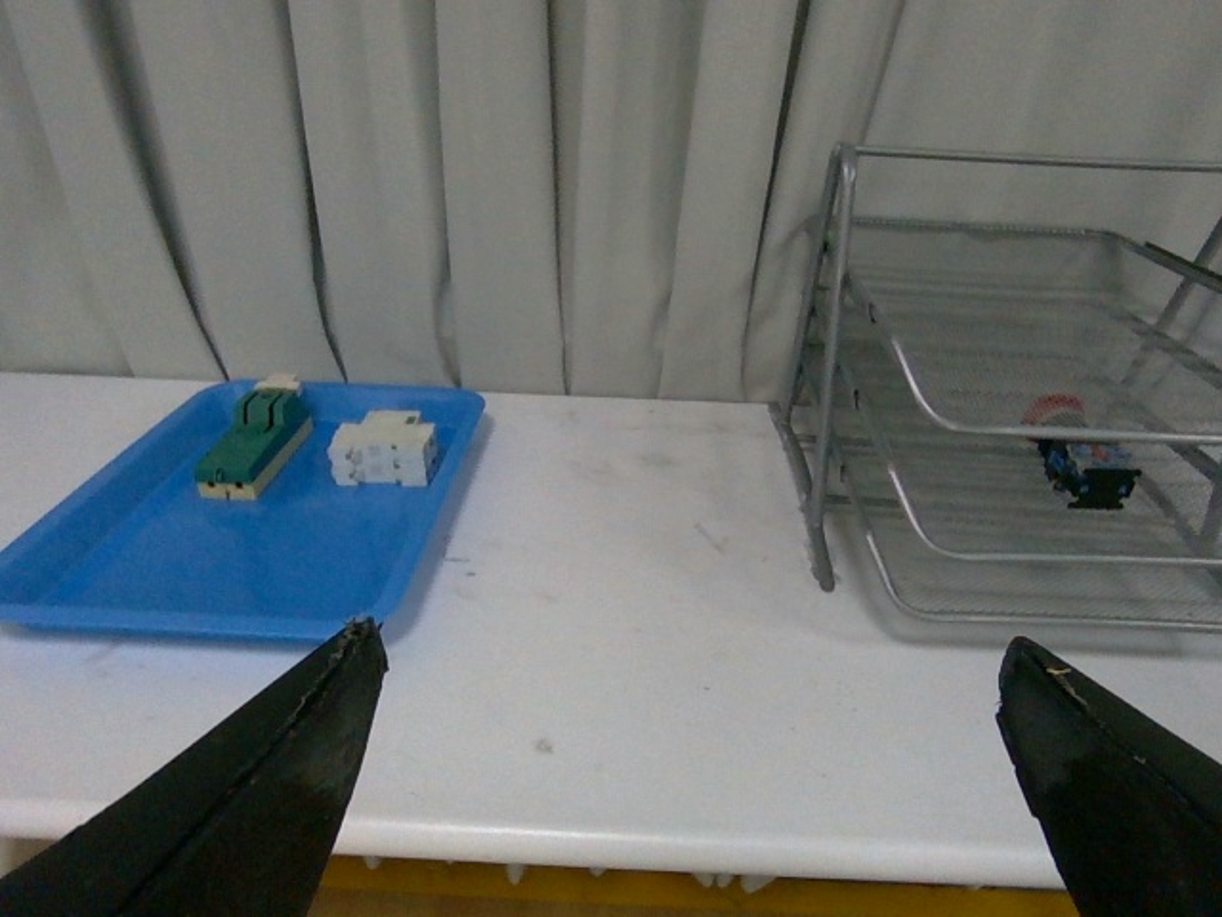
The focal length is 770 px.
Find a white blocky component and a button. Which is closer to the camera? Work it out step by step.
White blocky component: pixel (386, 451), depth ≈ 58.2 cm
Button: pixel (1083, 465), depth ≈ 50.5 cm
Comparison: 50.5 < 58.2
Answer: button
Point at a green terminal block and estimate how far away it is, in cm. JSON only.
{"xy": [254, 444], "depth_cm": 59.7}
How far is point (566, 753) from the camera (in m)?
0.403
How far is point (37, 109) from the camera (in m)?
0.605
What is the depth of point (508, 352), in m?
0.736
